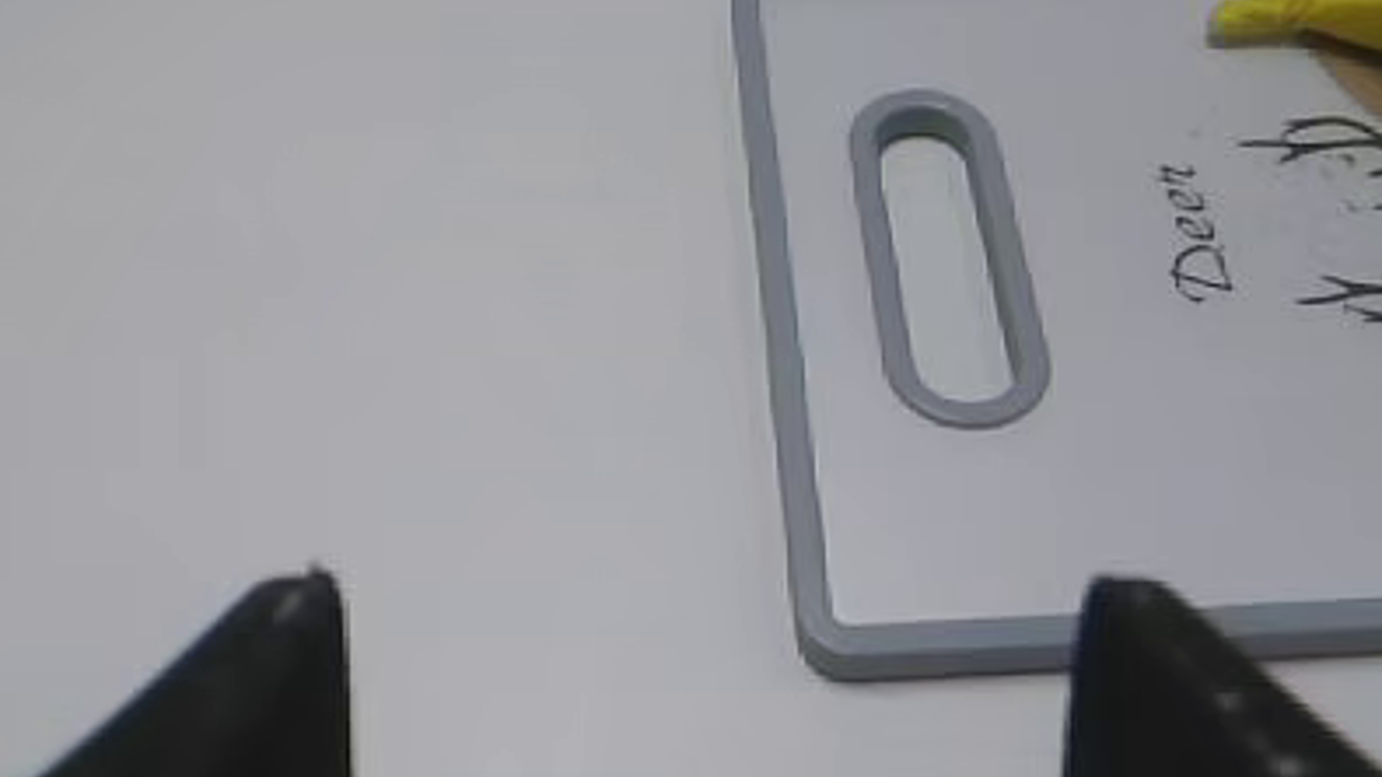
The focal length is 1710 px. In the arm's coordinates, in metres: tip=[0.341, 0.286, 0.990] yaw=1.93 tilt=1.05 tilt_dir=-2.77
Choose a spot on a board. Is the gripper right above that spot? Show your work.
Board: pixel (1299, 355)
Where the gripper would land: below the image
Error right in the image ≈ 0.142 m
Error up in the image ≈ 0.197 m
Image right, in the arm's axes = (cos(yaw), sin(yaw)) = (cos(1.93), sin(1.93)) = (-0.352, 0.936)
Image up, in the arm's axes = (-sin(yaw), cos(yaw)) = (-0.936, -0.352)
Move = error right × image right + error up × image up = 0.142 × (-0.352, 0.936) + 0.197 × (-0.936, -0.352) = (-0.234, 0.064) m
Target = tip + move = (0.341, 0.286) + (-0.234, 0.064) = (0.107, 0.350) m
Distance to move = √((-0.234)² + 0.064²) = 0.243 m
Lined up (within 0.02 m)? 0.243 ≥ 0.02, so no
